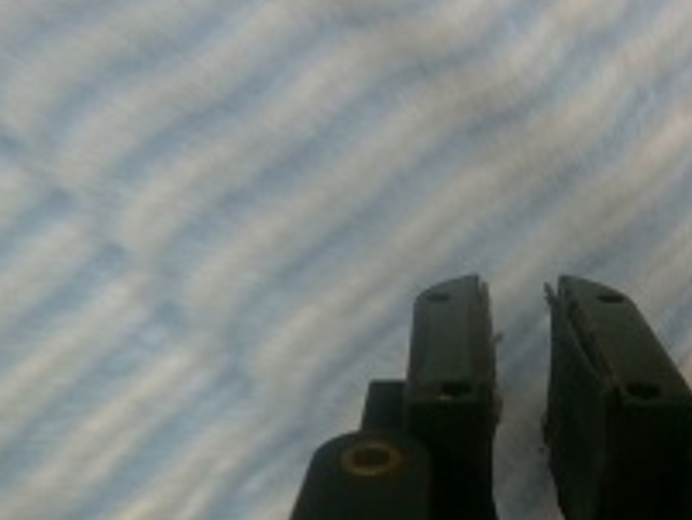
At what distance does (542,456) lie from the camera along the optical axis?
0.132 meters

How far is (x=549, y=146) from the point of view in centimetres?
16.8

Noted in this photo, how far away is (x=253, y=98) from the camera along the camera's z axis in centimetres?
18.2

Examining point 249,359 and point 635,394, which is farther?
point 249,359

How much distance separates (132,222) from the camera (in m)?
0.173

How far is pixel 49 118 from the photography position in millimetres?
187

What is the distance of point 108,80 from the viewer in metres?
0.189

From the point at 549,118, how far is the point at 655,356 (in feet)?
0.333

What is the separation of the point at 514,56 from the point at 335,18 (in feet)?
0.147

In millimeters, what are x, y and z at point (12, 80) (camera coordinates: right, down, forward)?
(-78, -42, 192)

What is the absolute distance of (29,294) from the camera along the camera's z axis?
0.555 feet

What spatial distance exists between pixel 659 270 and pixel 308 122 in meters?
0.086

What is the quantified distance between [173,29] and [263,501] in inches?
4.65

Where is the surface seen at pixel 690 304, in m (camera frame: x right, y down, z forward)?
(0.072, 0.009, 0.149)

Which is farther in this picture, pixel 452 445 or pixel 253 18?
pixel 253 18

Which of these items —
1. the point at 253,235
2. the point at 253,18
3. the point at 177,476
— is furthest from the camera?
the point at 253,18

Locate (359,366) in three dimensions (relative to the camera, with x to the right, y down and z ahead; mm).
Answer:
(3, 21, 149)

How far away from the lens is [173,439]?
0.499 feet

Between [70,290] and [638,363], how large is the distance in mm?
127

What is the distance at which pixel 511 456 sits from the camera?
133mm

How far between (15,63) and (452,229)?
11.4 centimetres

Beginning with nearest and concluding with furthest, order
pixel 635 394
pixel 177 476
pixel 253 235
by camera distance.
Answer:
pixel 635 394 < pixel 177 476 < pixel 253 235

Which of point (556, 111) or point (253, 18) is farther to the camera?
point (253, 18)
